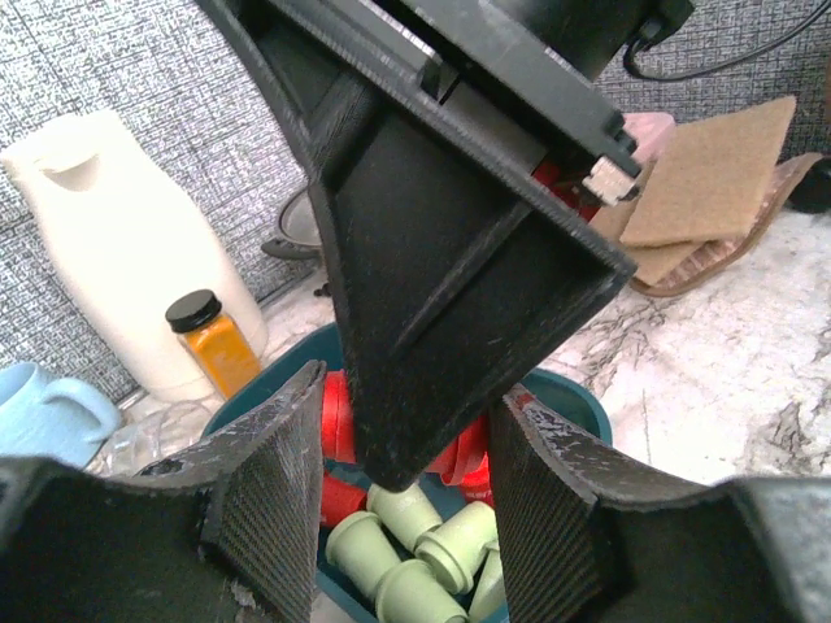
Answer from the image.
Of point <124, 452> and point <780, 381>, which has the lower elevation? point <780, 381>
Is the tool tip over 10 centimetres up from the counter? yes
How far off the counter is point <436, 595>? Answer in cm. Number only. 3.5
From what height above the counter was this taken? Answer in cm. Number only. 28.1
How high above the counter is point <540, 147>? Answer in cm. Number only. 23.6
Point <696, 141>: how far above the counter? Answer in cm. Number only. 8.0
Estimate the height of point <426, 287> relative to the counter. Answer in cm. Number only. 22.3
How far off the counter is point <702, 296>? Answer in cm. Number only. 0.0
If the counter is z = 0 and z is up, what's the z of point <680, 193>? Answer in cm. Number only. 6.1
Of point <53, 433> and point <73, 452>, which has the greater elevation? point <53, 433>
